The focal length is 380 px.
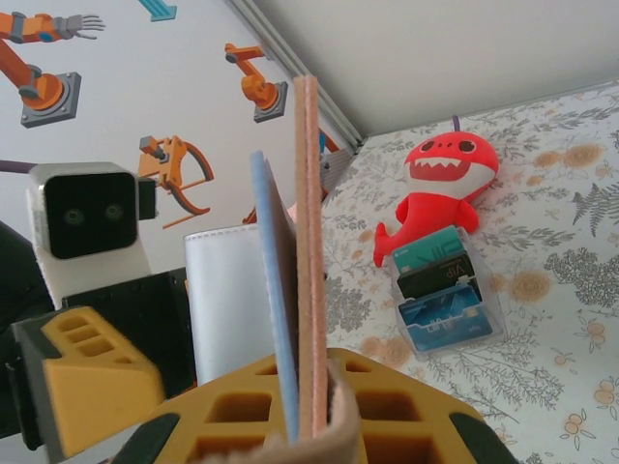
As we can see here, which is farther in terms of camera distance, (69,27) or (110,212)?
(69,27)

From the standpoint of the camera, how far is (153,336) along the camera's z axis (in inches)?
8.03

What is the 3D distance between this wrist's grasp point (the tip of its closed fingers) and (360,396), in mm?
25

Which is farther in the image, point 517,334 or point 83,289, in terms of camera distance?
point 517,334

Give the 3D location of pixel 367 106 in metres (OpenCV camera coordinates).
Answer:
(0.138, -0.305, 0.931)

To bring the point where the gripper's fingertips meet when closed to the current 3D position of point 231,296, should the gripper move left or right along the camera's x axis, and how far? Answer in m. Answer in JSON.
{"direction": "left", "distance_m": 0.028}

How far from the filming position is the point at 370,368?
7.9cm

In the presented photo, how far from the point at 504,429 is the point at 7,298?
401 millimetres

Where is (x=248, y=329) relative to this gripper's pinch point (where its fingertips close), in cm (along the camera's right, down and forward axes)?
(-2.2, -0.1, 3.7)

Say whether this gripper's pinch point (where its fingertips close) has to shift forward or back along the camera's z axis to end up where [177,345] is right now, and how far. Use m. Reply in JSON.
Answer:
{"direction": "forward", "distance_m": 0.120}

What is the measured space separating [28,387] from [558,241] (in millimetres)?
482

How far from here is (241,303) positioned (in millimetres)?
131

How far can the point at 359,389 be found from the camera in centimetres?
7.1

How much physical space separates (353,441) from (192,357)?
18.5 cm

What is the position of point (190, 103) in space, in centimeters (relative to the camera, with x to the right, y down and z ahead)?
(-24.2, -25.6, 76.4)

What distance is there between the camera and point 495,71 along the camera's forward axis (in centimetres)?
66.0

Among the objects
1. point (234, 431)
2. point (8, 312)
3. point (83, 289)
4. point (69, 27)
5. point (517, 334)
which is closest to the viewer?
point (234, 431)

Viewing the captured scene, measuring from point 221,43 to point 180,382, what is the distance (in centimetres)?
76.1

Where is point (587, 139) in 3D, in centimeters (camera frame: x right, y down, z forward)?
(35.5, -11.7, 48.3)

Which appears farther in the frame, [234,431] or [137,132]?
[137,132]

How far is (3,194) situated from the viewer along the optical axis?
0.61 meters

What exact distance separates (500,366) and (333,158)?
2.250ft

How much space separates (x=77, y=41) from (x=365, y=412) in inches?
31.50

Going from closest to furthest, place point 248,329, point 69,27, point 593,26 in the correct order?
point 248,329
point 593,26
point 69,27

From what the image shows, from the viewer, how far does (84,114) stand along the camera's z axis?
664 millimetres

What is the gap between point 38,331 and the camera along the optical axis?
14.5 cm

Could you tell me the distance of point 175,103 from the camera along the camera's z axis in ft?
2.46
